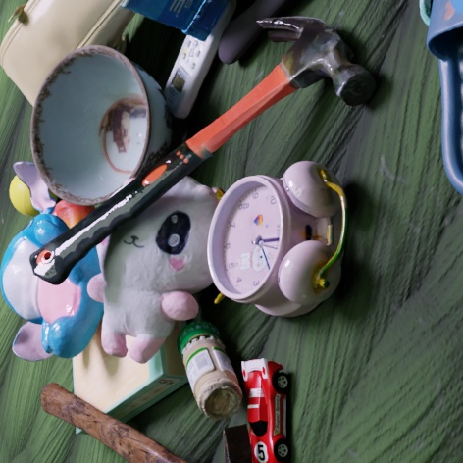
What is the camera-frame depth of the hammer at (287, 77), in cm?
76.7
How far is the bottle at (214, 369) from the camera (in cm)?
77.7
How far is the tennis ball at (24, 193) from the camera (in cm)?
120.6
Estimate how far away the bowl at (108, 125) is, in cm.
93.4
